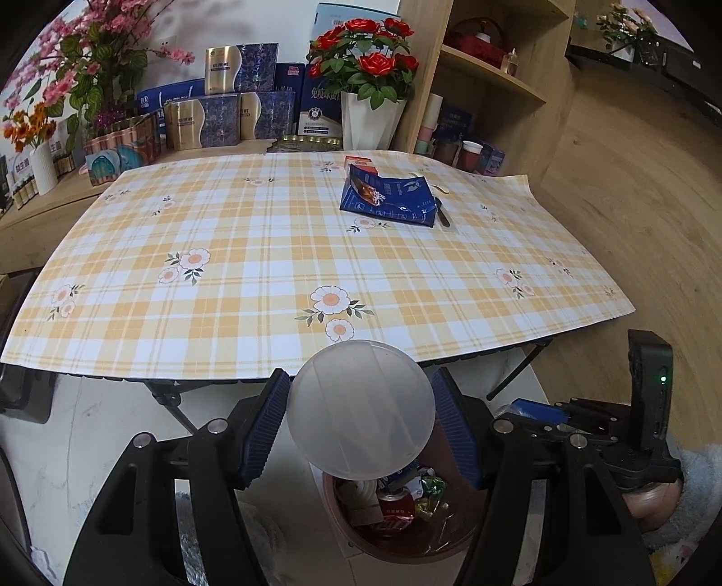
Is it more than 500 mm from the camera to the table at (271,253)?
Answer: no
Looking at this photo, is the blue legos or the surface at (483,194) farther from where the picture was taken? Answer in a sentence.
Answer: I don't see any blue legos in this image.
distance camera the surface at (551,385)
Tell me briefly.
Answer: About 779 mm.
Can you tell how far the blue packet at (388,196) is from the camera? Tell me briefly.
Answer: 444 mm.
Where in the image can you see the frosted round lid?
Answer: (361,410)
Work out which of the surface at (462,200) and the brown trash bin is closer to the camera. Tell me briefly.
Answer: The brown trash bin, it seems.
